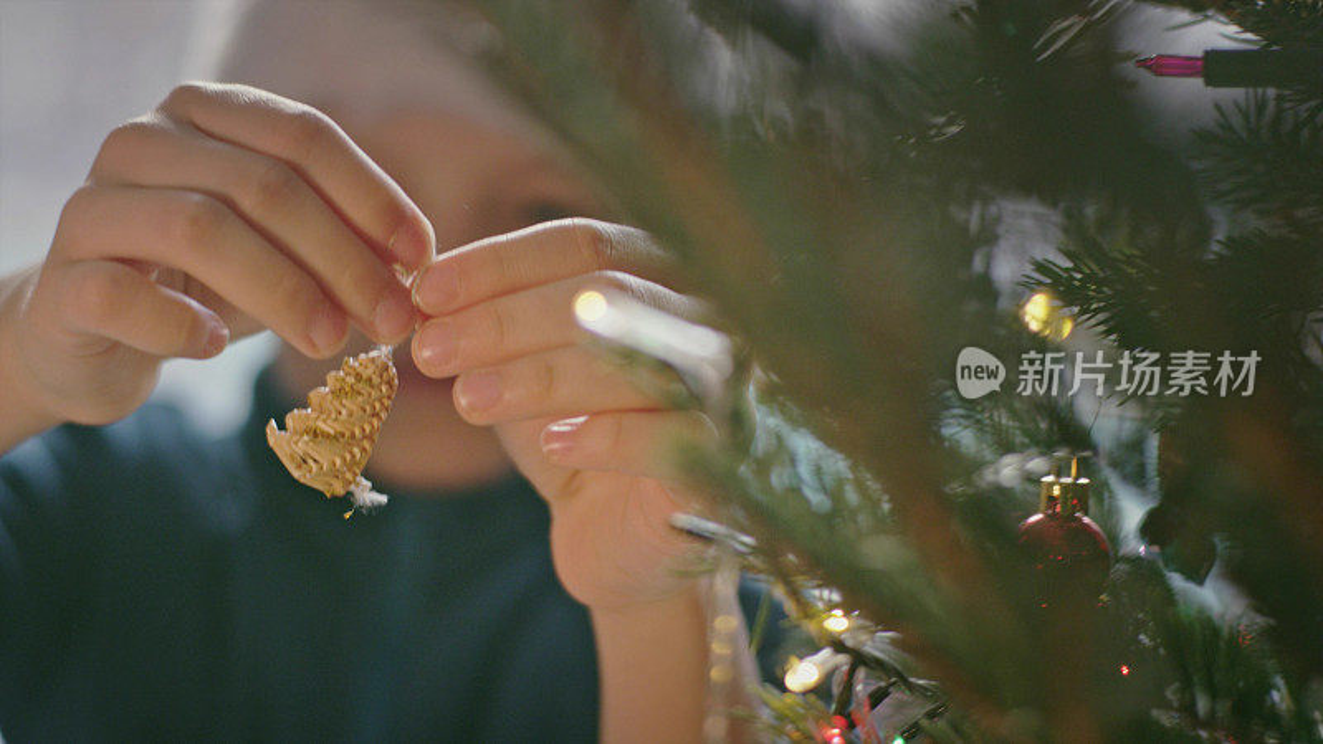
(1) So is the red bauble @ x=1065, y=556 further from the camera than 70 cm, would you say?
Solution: Nope.
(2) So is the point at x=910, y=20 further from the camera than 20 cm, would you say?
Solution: Yep.
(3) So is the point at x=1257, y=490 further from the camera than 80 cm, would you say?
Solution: Nope.
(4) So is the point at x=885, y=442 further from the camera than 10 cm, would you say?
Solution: Yep.
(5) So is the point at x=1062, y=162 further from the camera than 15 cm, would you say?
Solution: Yep.
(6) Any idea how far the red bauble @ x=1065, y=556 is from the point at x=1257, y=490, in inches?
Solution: 2.4 in.
